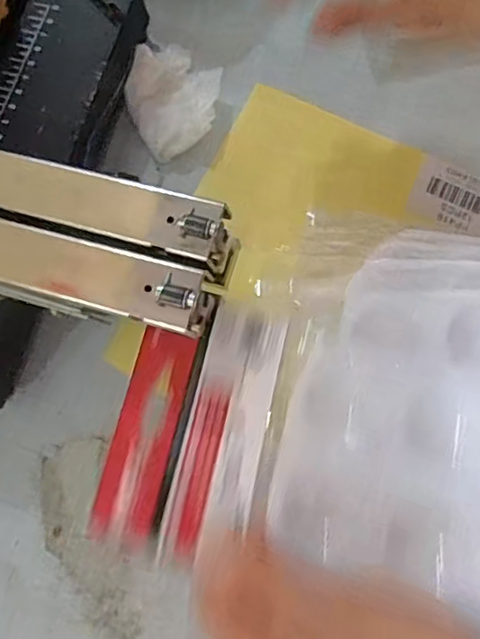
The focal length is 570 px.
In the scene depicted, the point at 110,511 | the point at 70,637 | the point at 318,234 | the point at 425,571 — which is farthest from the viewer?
the point at 70,637

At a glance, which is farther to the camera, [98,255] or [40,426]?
[40,426]

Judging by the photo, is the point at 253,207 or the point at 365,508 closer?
the point at 365,508

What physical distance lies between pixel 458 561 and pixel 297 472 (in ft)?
0.209

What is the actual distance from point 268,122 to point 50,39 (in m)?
0.143

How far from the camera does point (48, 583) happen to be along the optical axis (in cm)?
33.0

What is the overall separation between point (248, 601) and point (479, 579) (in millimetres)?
82

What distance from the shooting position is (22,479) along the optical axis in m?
0.339

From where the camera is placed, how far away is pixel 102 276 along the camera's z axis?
0.234 metres

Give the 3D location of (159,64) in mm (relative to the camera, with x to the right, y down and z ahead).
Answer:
(-52, -164, 346)

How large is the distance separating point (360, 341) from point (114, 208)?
0.118 metres

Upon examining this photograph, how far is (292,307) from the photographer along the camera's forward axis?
26.4cm

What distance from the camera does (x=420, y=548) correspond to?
228 millimetres

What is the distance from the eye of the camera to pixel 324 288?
10.46 inches

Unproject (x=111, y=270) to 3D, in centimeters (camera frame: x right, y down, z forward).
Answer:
(-5.2, -2.1, 23.4)

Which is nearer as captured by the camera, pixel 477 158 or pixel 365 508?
pixel 365 508

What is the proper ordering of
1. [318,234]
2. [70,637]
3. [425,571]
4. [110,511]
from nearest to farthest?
1. [425,571]
2. [110,511]
3. [318,234]
4. [70,637]

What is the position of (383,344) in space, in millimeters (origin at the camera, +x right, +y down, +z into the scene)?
(61, 9, 248)

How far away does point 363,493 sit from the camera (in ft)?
0.773

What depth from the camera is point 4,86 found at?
0.321 metres

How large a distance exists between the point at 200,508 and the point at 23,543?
136 millimetres

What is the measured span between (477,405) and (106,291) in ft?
0.504

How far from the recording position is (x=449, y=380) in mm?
241
